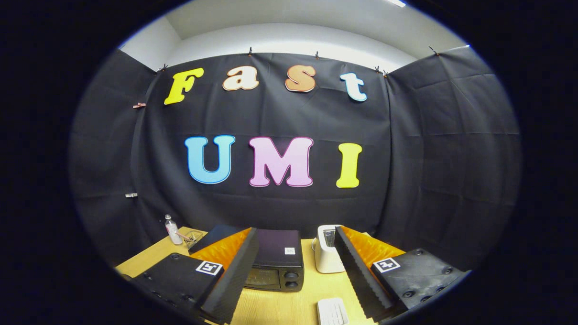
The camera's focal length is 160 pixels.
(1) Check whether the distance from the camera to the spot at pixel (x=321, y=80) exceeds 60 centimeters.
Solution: Yes.
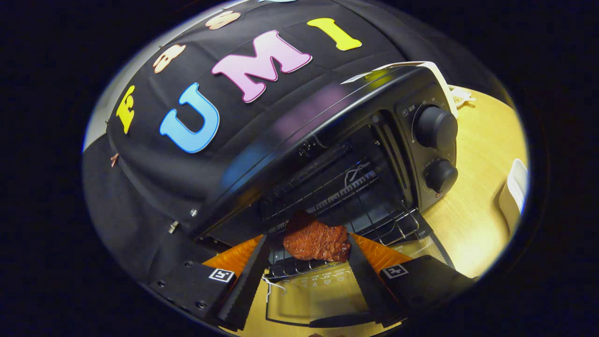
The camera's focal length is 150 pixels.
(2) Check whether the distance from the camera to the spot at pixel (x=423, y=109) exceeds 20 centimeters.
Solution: No.
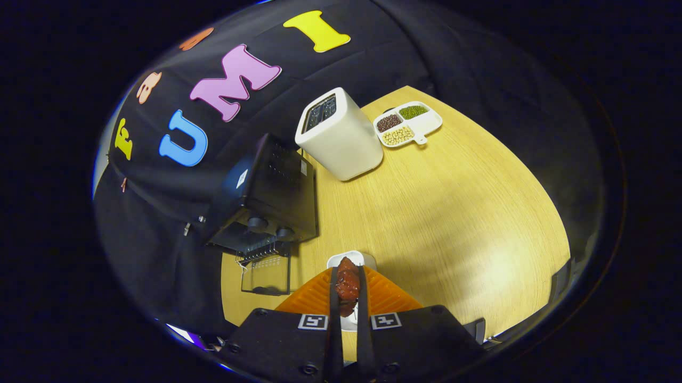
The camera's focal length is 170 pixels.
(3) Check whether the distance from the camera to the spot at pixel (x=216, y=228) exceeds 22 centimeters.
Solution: Yes.
